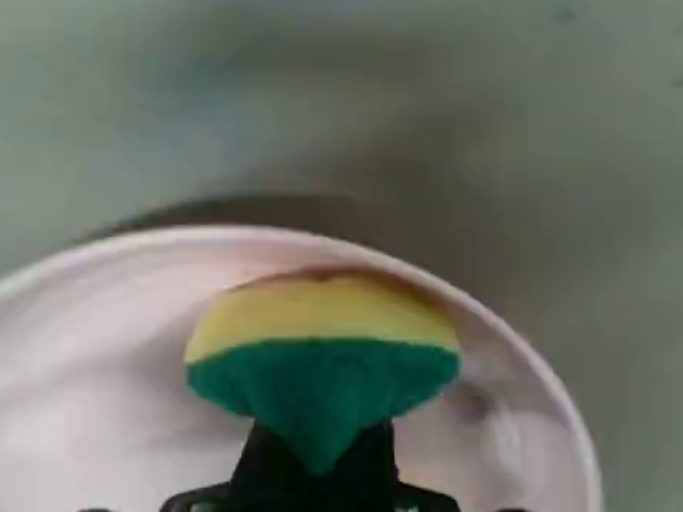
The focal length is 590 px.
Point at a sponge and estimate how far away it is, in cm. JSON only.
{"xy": [323, 367], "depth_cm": 13.2}
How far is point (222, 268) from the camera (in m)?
0.150
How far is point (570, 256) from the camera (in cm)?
16.0
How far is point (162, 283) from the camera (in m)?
0.151
